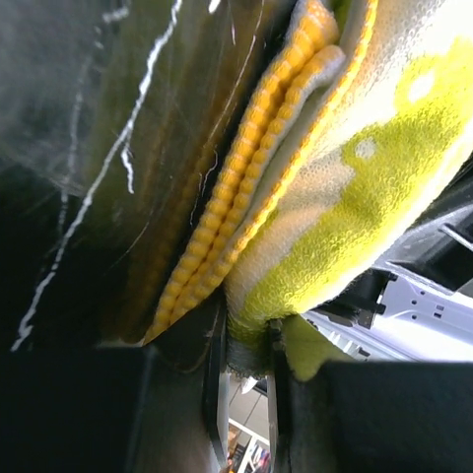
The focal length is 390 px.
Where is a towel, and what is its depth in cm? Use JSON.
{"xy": [378, 96], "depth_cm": 9.7}
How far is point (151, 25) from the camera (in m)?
0.050
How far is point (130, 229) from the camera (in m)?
0.073
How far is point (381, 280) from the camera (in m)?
0.495
